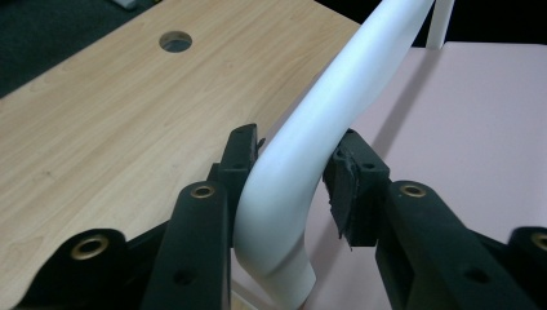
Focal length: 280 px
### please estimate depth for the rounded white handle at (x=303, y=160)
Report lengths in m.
0.089

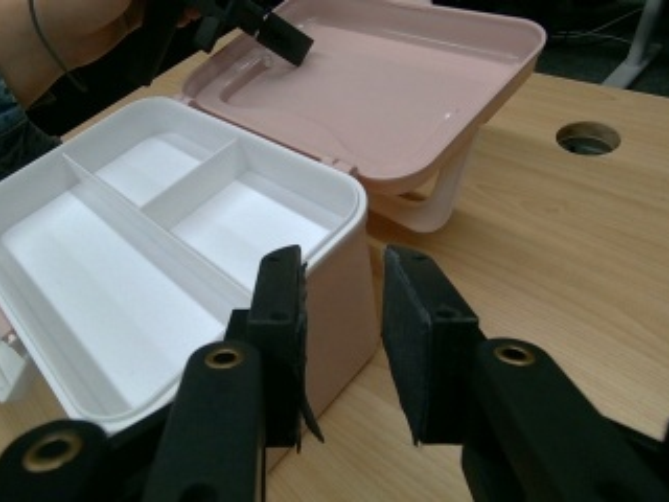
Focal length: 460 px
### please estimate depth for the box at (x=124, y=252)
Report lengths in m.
0.252

